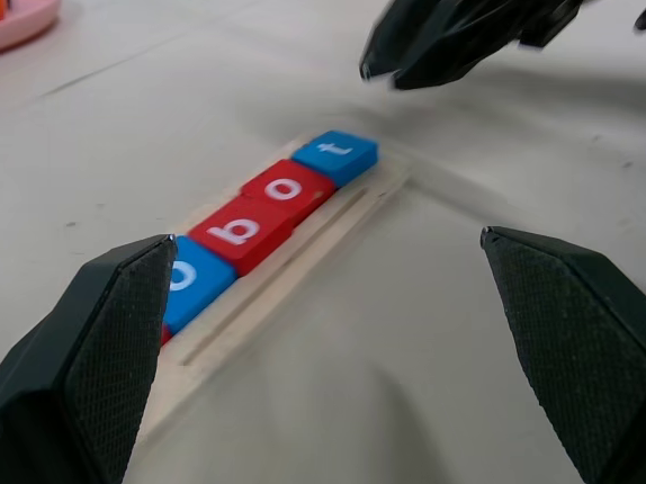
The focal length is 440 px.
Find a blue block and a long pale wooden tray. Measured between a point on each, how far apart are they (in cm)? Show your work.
Blue block: pixel (340, 154), depth ≈ 20.4 cm
Long pale wooden tray: pixel (197, 351), depth ≈ 14.1 cm
Gap across the image ≈ 8.9 cm
Depth gap = 20.4 - 14.1 = 6.3 cm
Distance = √(gap across the image² + depth gap²) = √(8.9² + 6.3²) = 10.9 cm
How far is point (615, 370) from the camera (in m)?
0.062
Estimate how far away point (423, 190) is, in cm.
20.3
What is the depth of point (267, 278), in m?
0.163
